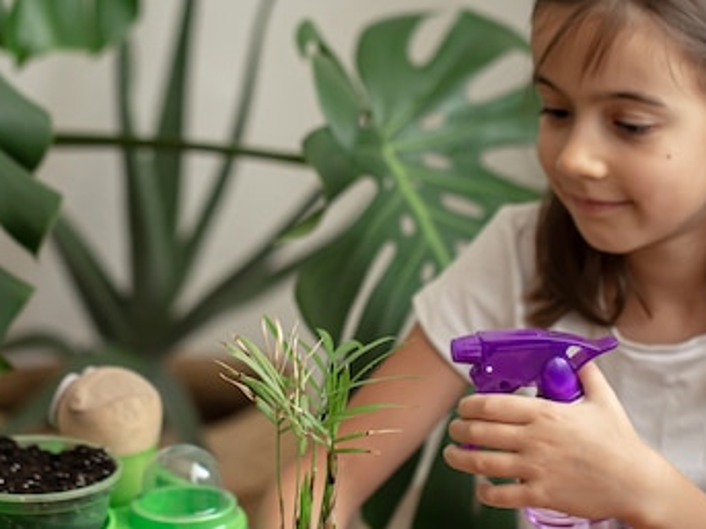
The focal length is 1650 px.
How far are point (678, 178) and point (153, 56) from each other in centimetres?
176

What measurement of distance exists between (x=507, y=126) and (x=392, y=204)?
8.3 inches

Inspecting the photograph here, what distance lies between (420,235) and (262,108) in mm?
1267

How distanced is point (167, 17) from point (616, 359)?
5.42 feet

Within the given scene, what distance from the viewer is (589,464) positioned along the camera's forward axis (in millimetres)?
1128

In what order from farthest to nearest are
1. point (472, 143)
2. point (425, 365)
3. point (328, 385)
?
1. point (472, 143)
2. point (425, 365)
3. point (328, 385)

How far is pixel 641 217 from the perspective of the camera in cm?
139

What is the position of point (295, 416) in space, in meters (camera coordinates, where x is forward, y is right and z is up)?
(1.08, -0.04, -0.10)

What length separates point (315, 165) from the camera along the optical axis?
5.51 ft

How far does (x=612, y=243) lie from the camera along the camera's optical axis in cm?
141

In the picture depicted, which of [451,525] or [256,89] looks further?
[256,89]

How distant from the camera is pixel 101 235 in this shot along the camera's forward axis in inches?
119

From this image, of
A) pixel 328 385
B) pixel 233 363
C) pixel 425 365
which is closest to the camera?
pixel 328 385

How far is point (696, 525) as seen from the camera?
47.7 inches

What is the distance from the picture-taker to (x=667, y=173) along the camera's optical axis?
1.36m

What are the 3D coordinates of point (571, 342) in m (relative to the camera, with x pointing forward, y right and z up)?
(1.09, 0.14, -0.05)

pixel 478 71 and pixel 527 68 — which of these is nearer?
pixel 478 71

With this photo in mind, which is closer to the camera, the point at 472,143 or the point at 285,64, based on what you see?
the point at 472,143

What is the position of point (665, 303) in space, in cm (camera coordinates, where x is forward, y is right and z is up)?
(153, 29, -4)

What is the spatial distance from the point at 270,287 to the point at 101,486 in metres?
1.28

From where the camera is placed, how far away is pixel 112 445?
1.34m

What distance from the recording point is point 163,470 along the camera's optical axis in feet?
4.43

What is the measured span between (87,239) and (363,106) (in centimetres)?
124
